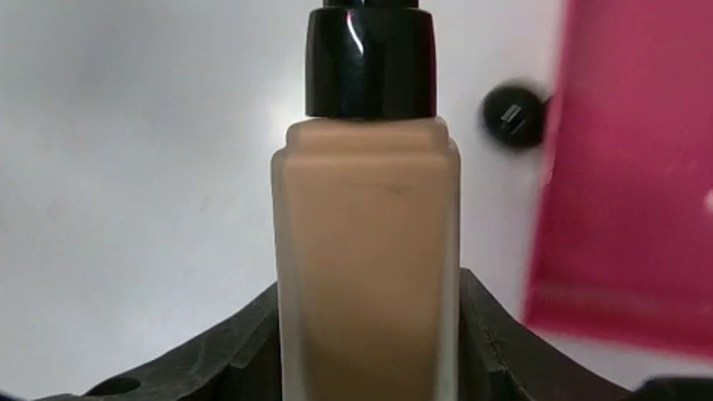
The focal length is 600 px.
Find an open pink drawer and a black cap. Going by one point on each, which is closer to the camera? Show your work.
Open pink drawer: pixel (710, 132), depth ≈ 25.8 cm
Black cap: pixel (369, 26), depth ≈ 10.4 cm
Depths: 10.4 < 25.8
Answer: black cap
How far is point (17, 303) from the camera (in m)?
0.294
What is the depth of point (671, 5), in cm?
25.9
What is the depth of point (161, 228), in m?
0.286
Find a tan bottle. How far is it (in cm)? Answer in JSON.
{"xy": [369, 254], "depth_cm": 10.3}
